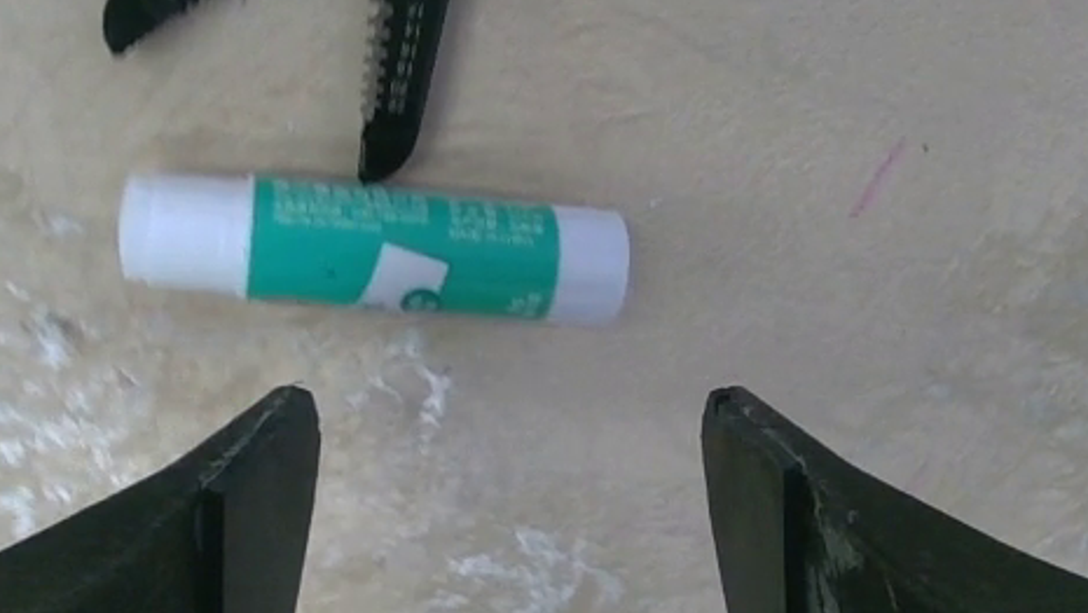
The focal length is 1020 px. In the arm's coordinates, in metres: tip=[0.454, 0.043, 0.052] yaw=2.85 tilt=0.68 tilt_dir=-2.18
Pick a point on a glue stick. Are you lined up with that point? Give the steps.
Glue stick: at (244, 237)
Spot straight below the gripper: (458, 407)
Gap right in the image ≈ -0.035 m
Gap up in the image ≈ 0.034 m
Image right, in the arm's axes = (cos(yaw), sin(yaw)) = (cos(2.85), sin(2.85)) = (-0.958, 0.287)
Image up, in the arm's axes = (-sin(yaw), cos(yaw)) = (-0.287, -0.958)
Move = gap right · image right + gap up · image up = -0.035 · (-0.958, 0.287) + 0.034 · (-0.287, -0.958) = (0.024, -0.043) m
Goal = tip + move = (0.454, 0.043) + (0.024, -0.043) = (0.478, 0.000) m
Length of the move = √(0.024² + (-0.043)²) = 0.049 m
Lined up (within 0.02 m)? 0.049 ≥ 0.02, so no
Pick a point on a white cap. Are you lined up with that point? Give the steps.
White cap: at (183, 214)
Spot straight below the gripper: (458, 407)
Gap right in the image ≈ -0.044 m
Gap up in the image ≈ 0.038 m
Image right, in the arm's axes = (cos(yaw), sin(yaw)) = (cos(2.85), sin(2.85)) = (-0.958, 0.287)
Image up, in the arm's axes = (-sin(yaw), cos(yaw)) = (-0.287, -0.958)
Move = gap right · image right + gap up · image up = -0.044 · (-0.958, 0.287) + 0.038 · (-0.287, -0.958) = (0.031, -0.049) m
Goal = tip + move = (0.454, 0.043) + (0.031, -0.049) = (0.485, -0.006) m
Length of the move = √(0.031² + (-0.049)²) = 0.058 m
Lined up (within 0.02 m)? 0.058 ≥ 0.02, so no
